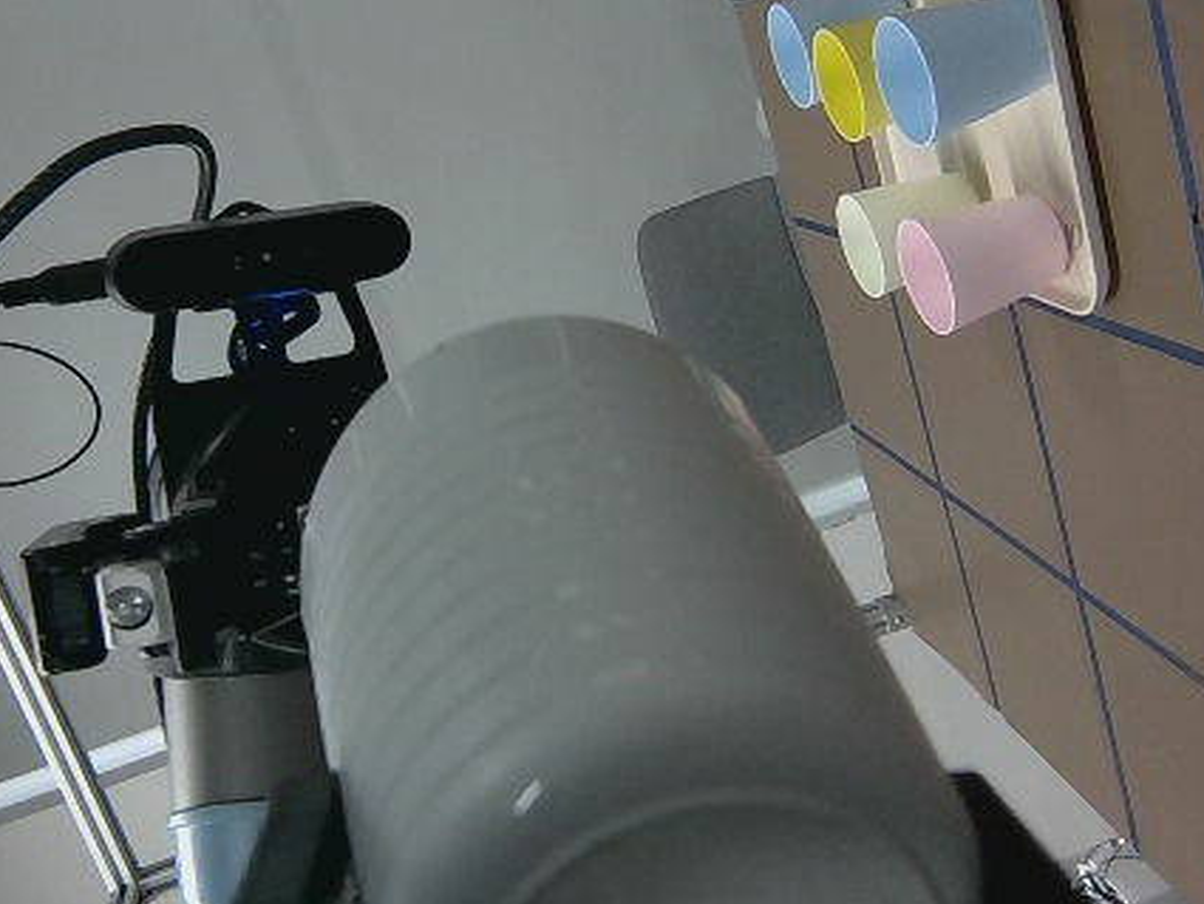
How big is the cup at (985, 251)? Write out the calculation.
Physical size ≈ 9.6 cm
Opposite edges: (908, 285), (1057, 221)
Size in pixels = √((1057 - 908)² + (285 - 221)²) = 162 px
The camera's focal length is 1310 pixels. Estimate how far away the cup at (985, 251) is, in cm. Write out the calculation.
Distance from the camera = focal length × physical size / size in pixels = 1310 × 9.6 / 162 = 77.6 cm
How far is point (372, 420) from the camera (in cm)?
15.8
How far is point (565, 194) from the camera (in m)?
2.296
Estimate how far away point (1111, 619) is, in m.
0.936
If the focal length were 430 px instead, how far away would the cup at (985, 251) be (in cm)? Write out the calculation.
Distance from the camera = focal length × physical size / size in pixels = 430 × 9.6 / 162 = 25.5 cm
